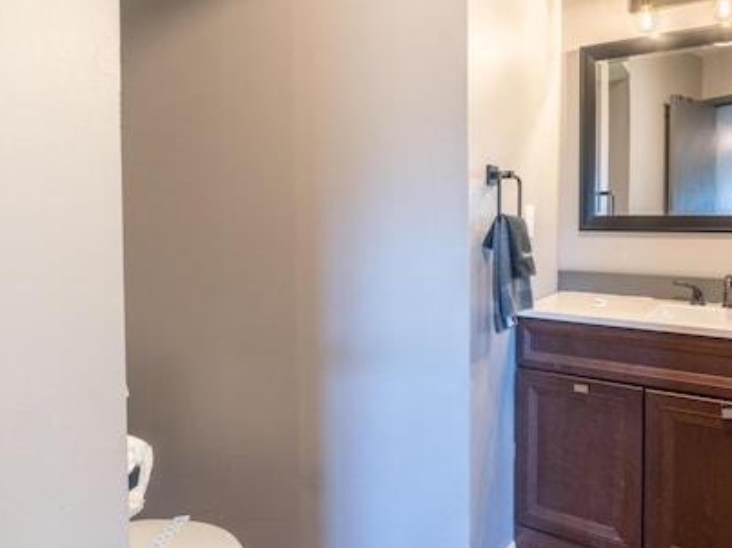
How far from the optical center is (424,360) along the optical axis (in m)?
1.61

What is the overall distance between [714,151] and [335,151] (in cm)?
144

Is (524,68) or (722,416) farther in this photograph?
(524,68)

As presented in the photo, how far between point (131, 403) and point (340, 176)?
3.53 ft

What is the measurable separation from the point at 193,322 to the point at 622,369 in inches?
54.2

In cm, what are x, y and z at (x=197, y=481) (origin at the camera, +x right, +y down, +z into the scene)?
(-53, 67, 194)

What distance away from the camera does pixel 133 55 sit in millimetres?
1837

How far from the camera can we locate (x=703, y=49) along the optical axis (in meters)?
1.89

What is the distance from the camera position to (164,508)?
2012mm

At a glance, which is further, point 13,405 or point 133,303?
point 133,303

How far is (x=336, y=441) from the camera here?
173cm

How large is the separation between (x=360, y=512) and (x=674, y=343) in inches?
42.4

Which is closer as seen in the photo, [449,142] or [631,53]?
[449,142]

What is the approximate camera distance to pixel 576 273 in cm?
226

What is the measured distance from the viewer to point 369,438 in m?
1.69

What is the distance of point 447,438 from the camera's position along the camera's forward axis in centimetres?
161

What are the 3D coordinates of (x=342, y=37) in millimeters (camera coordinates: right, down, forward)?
(-63, -691, 1583)

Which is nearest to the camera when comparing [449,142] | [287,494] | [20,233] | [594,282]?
[20,233]

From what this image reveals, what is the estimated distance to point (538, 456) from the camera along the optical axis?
1.90 m

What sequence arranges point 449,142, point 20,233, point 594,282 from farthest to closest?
point 594,282
point 449,142
point 20,233

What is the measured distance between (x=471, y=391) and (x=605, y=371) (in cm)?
49

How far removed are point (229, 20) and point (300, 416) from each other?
1226mm

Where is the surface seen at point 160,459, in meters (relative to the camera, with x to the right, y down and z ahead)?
(-0.66, 0.61, 1.99)
